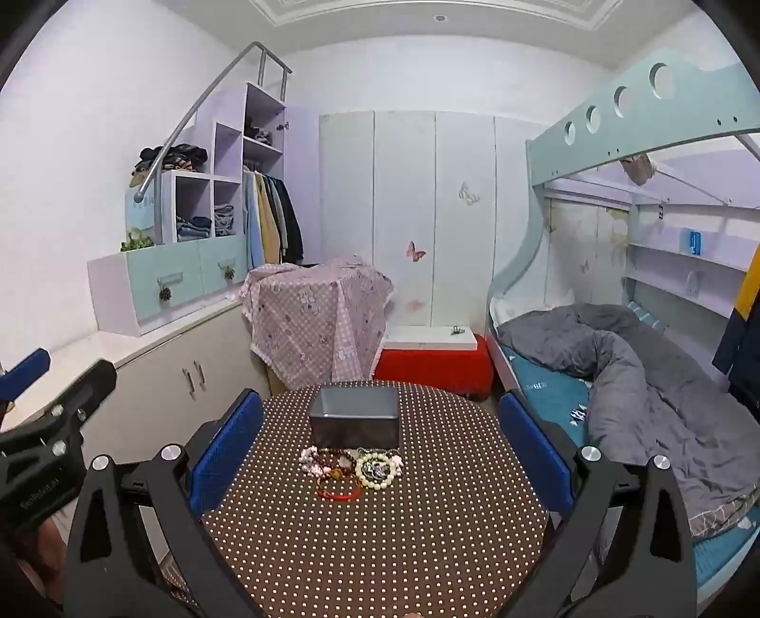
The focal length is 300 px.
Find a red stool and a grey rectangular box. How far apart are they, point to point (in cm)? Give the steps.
Red stool: pixel (437, 364), depth: about 164.3 cm
Grey rectangular box: pixel (356, 419), depth: about 42.6 cm
Gap in the image plane: about 39.9 cm
Depth gap = 164.3 - 42.6 = 121.7 cm
Total distance = sqrt(gap in the image plane^2 + depth gap^2) = sqrt(39.9^2 + 121.7^2) = 128.1 cm
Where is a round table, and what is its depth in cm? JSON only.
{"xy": [380, 537], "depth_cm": 27.6}
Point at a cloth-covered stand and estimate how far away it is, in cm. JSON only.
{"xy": [318, 319], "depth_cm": 125.2}
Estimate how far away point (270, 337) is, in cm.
132.2
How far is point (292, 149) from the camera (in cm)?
166.7
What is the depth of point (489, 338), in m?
1.765
